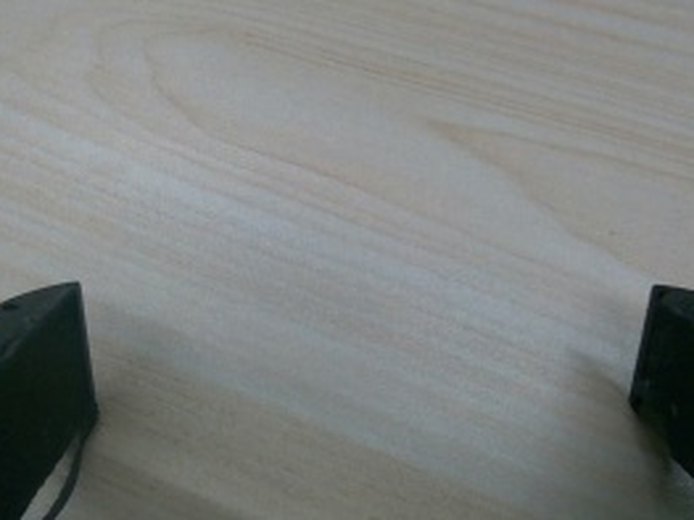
Estimate depth: pixel (x=642, y=175). [millimetres] No need to be exact. Write numbers in words. one hundred twenty-four millimetres
Pixel (x=125, y=320) vs pixel (x=595, y=62): is the first one farther from the camera? no
How far is pixel (x=370, y=357) from where the picture was taken in millimetres? No need to be exact. Write numbers in words. one hundred one millimetres
ok so pixel (x=233, y=278) and pixel (x=452, y=22), which one is further away from the camera in this shot pixel (x=452, y=22)
Estimate the true distance between pixel (x=35, y=217) and pixel (x=452, y=22). [millimetres] No need to be exact. Write numbers in words. one hundred six millimetres
Could you estimate how far pixel (x=35, y=217) is from the camera in millimetres? No need to be exact. Write numbers in words. one hundred eleven millimetres
